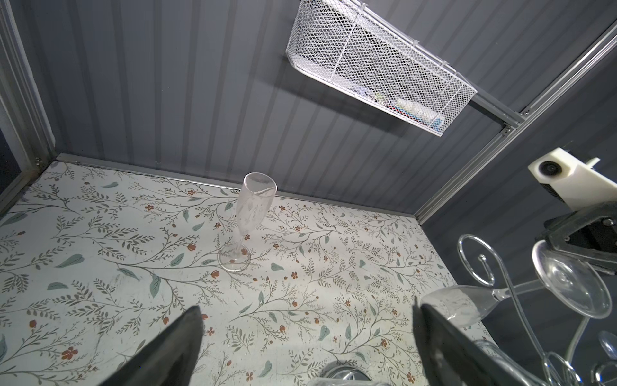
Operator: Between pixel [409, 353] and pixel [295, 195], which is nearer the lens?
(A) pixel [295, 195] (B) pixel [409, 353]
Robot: B
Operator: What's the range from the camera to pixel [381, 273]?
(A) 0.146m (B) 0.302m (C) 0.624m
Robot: C
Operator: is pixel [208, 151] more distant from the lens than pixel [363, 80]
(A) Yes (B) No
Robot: A
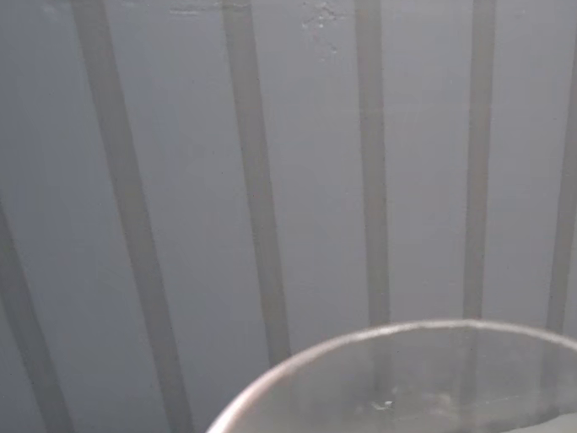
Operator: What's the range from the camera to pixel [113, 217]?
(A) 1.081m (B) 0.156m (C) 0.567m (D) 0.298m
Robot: D
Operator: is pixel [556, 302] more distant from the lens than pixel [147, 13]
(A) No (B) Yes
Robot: B
